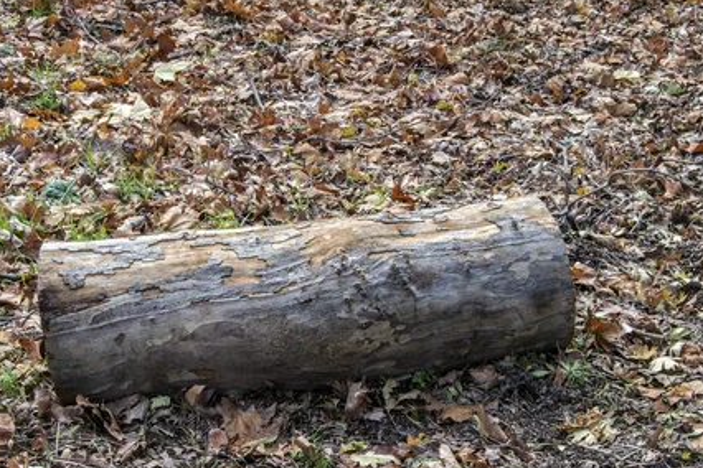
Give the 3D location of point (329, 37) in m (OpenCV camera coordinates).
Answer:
(-0.16, -1.44, 6.88)

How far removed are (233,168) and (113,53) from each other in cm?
191

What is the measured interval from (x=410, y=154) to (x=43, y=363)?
245cm

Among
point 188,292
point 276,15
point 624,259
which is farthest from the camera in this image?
point 276,15

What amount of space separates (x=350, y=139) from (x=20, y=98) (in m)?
2.08

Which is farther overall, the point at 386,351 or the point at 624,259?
the point at 624,259

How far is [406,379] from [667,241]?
172 centimetres

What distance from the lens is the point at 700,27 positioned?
6.99 m

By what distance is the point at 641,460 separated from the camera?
3.17 metres

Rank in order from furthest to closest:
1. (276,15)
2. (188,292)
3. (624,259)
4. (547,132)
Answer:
(276,15) → (547,132) → (624,259) → (188,292)

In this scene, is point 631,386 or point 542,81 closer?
point 631,386

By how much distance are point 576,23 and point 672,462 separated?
4.71 metres

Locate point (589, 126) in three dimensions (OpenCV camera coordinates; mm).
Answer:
(1434, -650, 5572)

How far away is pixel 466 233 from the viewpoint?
353cm

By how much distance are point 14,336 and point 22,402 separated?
0.43m

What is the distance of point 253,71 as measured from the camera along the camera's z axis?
631 centimetres

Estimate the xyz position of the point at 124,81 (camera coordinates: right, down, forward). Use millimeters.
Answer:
(-1453, -978, 6064)

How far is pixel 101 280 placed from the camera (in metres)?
3.31

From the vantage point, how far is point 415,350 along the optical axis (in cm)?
342

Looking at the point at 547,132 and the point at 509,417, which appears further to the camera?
the point at 547,132

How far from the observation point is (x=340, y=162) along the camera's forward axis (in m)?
5.15

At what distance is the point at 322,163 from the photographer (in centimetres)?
516

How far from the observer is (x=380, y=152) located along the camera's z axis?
5.29 meters
